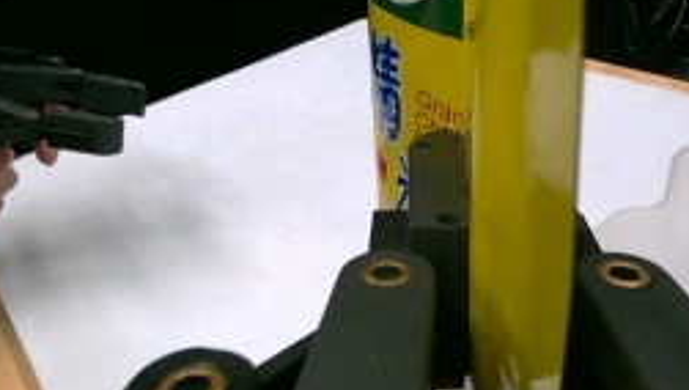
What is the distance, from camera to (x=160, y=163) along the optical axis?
55.7cm

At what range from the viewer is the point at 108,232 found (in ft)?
1.573

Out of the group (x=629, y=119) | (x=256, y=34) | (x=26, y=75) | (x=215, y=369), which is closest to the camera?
(x=215, y=369)

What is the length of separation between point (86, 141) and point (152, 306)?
0.359 feet

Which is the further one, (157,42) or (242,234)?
(157,42)

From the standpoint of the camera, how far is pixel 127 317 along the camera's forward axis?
0.392 meters

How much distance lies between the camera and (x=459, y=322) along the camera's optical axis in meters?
0.084

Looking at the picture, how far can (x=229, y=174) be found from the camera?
516 mm

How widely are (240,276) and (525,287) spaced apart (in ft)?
1.156

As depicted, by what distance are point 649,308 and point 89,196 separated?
0.529 m

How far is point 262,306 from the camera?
0.372m

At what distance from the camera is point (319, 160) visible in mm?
502

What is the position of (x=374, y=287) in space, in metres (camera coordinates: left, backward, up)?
(-0.004, -0.072, -0.011)

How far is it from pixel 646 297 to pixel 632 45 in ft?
6.173

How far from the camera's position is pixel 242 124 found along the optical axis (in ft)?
1.931

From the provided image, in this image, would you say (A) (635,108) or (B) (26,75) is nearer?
(B) (26,75)

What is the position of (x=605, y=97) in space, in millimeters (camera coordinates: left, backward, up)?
(-227, -492, 85)

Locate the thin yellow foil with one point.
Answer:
(517, 102)
